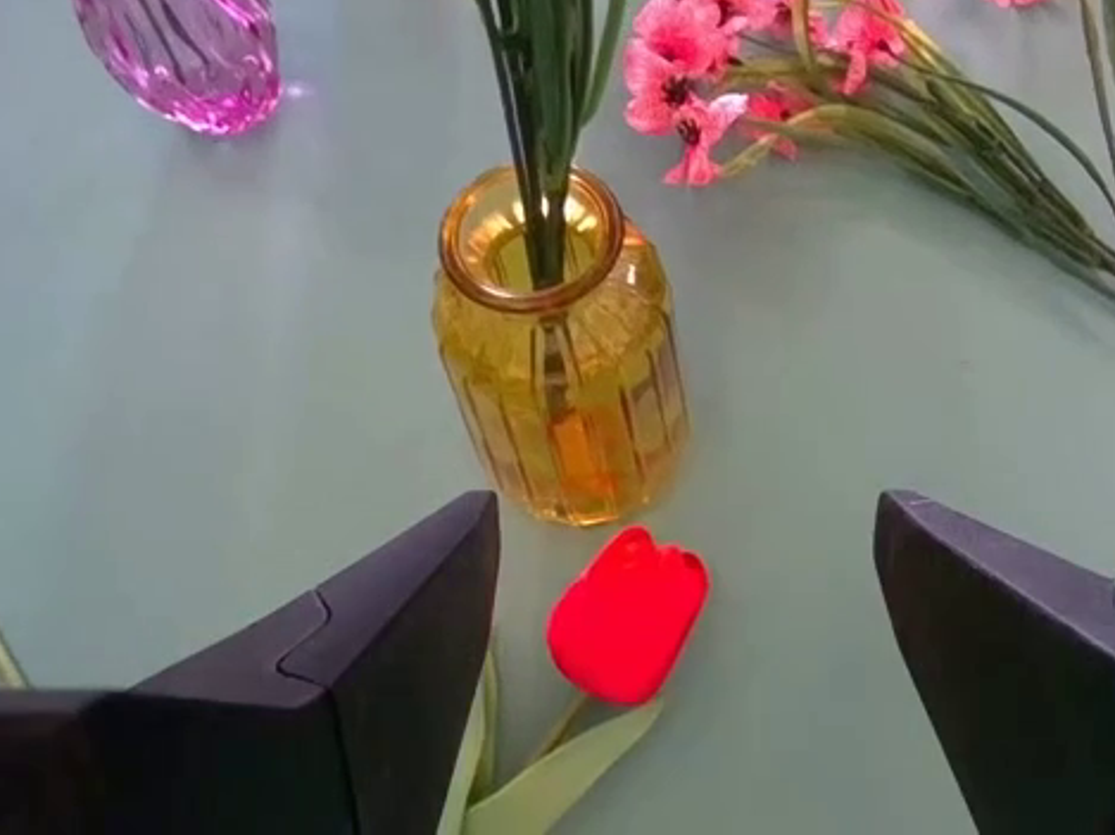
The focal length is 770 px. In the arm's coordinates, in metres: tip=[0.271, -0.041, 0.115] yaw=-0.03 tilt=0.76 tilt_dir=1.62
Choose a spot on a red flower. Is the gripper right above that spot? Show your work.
Red flower: pixel (626, 614)
Where the gripper would land: (700, 634)
Error right in the picture ≈ -0.020 m
Error up in the picture ≈ 0.002 m
Picture right, in the arm's axes = (cos(yaw), sin(yaw)) = (cos(-0.03), sin(-0.03)) = (1.000, -0.030)
Picture up, in the arm's axes = (-sin(yaw), cos(yaw)) = (0.030, 1.000)
Move = error right * picture right + error up * picture up = -0.020 * (1.000, -0.030) + 0.002 * (0.030, 1.000) = (-0.020, 0.003) m
Goal = tip + move = (0.271, -0.041) + (-0.020, 0.003) = (0.251, -0.038) m
Length of the move = sqrt((-0.020)^2 + 0.003^2) = 0.02022 m
Lined up (within 0.02 m)? 0.02022 >= 0.02, so no
